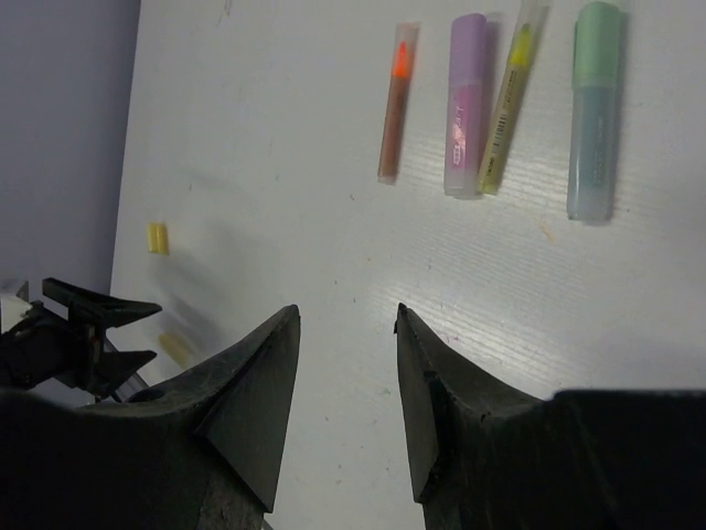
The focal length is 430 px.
Please estimate how far the yellow pen lies ahead of the gripper tips along its pointing axis.
A: 19 cm B: 12 cm
Answer: A
Moving forward 27 cm along where it's aimed, does the hand stay short of the stubby mint-green plastic cap?
A: Yes B: No
Answer: B
Give the lateral move that would center the gripper on the yellow pen.
A: right 10 cm B: left 10 cm
Answer: A
